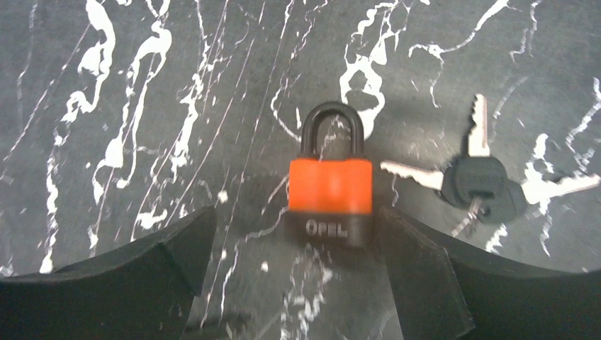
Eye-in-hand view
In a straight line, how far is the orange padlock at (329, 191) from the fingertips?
~2.3 cm

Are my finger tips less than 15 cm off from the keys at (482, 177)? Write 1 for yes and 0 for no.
1

